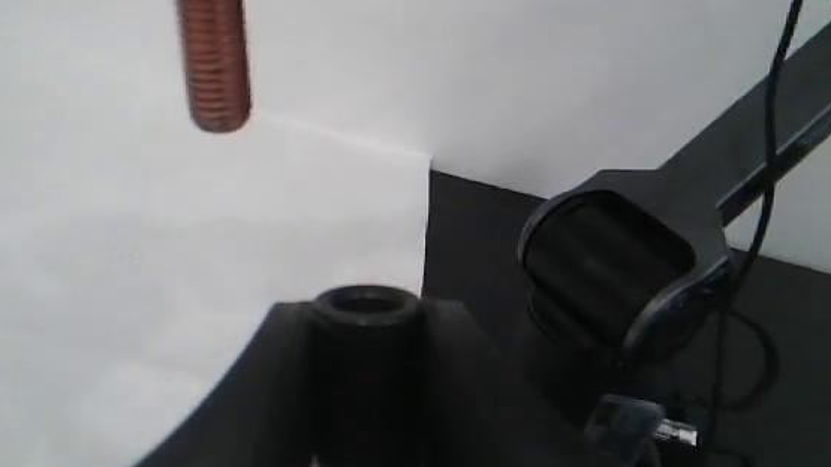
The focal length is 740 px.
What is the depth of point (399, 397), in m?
0.104
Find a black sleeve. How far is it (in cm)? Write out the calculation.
Position in the image: (364, 418)
Opposite edges: (316, 407), (419, 407)
Span in the image = 419 - 316 = 103 px
Real span: about 1.5 cm
Distance = focal length * real span / span in the image = 740 * 1.5 / 103 = 10.8 cm
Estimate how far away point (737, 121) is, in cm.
47.0
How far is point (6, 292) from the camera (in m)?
0.480
